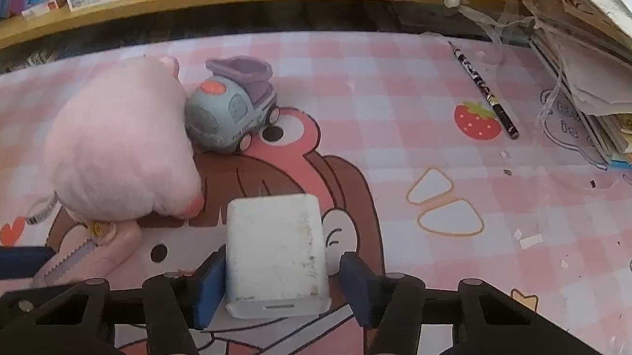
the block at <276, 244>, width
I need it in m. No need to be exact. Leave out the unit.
0.04
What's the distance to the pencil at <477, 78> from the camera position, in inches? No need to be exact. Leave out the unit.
10
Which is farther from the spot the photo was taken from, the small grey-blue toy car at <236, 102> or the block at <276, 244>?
small grey-blue toy car
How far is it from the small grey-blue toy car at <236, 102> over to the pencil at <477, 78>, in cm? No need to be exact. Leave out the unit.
20
